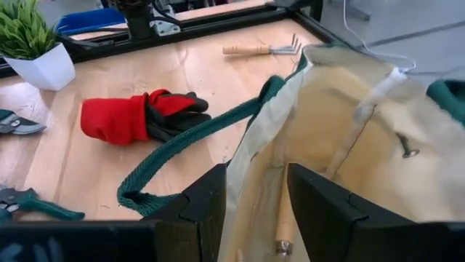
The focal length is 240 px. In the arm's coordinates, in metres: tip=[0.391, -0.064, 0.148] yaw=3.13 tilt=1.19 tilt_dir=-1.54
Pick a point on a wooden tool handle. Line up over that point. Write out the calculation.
Wooden tool handle: pixel (282, 225)
Going straight down, the gripper lands: below the image
Gap right in the image ≈ 0.024 m
Gap up in the image ≈ 0.035 m
Image right, in the arm's axes = (cos(yaw), sin(yaw)) = (cos(3.13), sin(3.13)) = (-1.000, 0.012)
Image up, in the arm's axes = (-sin(yaw), cos(yaw)) = (-0.012, -1.000)
Move = gap right * image right + gap up * image up = 0.024 * (-1.000, 0.012) + 0.035 * (-0.012, -1.000) = (-0.024, -0.035) m
New position = tip + move = (0.391, -0.064) + (-0.024, -0.035) = (0.367, -0.099) m
Length of the move = sqrt((-0.024)^2 + (-0.035)^2) = 0.042 m
Lined up before the move (within 0.02 m)? 0.042 >= 0.02, so no
